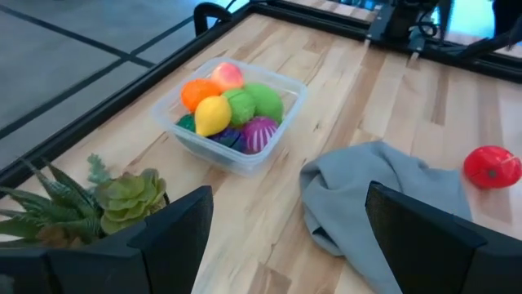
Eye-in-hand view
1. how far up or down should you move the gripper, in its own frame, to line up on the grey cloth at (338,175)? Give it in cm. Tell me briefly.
It's 7.9 centimetres down in the gripper's frame.
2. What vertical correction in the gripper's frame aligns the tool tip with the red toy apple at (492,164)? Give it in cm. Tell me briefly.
It's 7.8 centimetres down in the gripper's frame.
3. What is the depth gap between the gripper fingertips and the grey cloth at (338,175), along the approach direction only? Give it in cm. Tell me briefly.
Still 18.4 centimetres.
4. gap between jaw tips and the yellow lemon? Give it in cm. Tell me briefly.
About 23.1 centimetres straight-line.
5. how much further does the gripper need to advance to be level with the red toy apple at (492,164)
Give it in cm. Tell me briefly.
21.6 centimetres ahead.
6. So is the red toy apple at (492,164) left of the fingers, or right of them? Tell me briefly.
Hmm, right.
